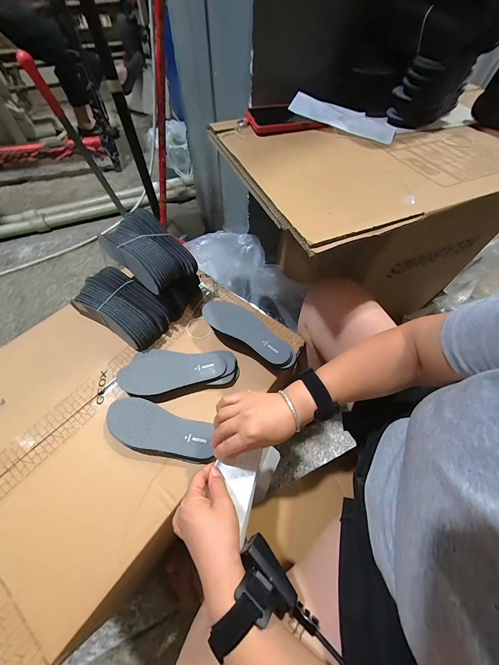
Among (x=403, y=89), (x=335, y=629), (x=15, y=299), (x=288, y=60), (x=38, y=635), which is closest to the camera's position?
(x=335, y=629)

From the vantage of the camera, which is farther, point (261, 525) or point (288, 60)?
point (288, 60)

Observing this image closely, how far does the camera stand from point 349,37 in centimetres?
46.8

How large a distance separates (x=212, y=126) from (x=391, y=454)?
2.305ft

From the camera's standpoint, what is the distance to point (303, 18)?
0.515m

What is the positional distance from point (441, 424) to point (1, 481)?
594 millimetres

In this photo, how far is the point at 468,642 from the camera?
158mm

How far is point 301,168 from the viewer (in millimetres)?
561

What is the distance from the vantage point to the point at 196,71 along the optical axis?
2.635ft

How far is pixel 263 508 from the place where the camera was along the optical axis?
1.424ft

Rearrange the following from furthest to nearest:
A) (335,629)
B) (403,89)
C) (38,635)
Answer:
(403,89) → (38,635) → (335,629)

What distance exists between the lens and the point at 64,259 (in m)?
1.183

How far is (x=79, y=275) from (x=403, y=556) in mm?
1358

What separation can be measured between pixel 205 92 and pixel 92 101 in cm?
110.8

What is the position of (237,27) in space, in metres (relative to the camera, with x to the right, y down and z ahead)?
(-0.025, -0.623, 0.521)

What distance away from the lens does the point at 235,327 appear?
493 millimetres

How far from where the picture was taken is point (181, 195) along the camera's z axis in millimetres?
1387

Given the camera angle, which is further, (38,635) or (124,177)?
(124,177)

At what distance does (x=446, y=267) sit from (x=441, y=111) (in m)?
0.389

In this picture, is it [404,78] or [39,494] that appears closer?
[39,494]

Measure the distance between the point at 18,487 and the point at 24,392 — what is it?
16.1 centimetres

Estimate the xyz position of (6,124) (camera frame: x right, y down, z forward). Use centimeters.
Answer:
(-149.8, -128.6, 157.2)

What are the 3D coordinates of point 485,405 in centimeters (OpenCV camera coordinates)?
(18.5, 5.7, 20.0)
